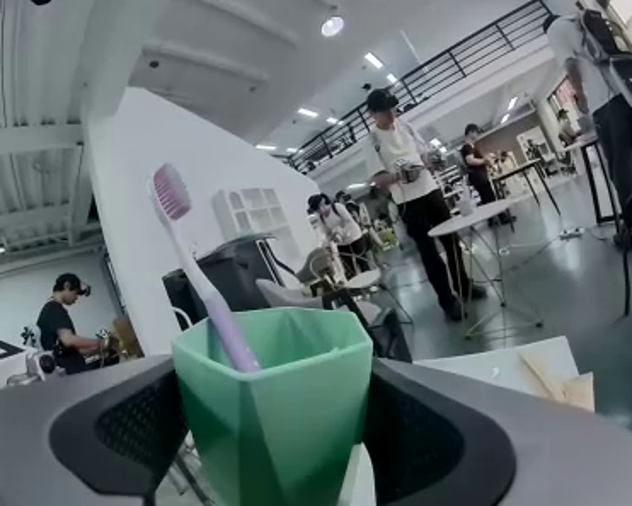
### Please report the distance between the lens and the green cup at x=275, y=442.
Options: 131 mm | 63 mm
63 mm

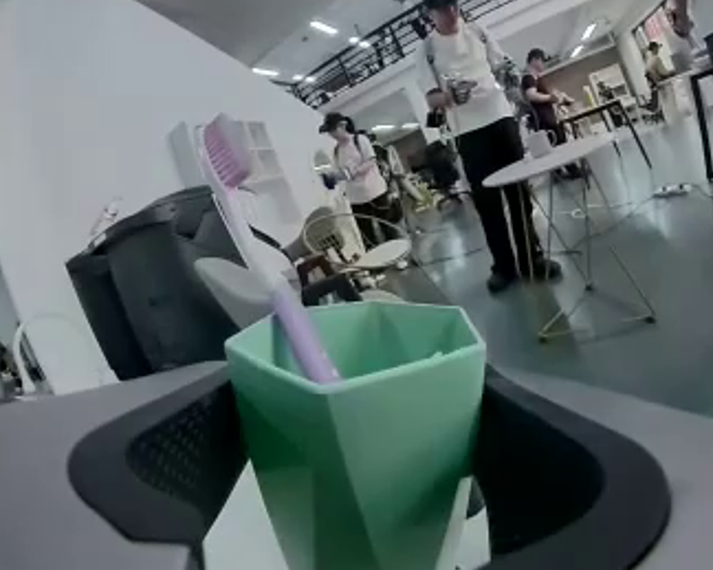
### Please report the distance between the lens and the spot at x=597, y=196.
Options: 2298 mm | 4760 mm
2298 mm

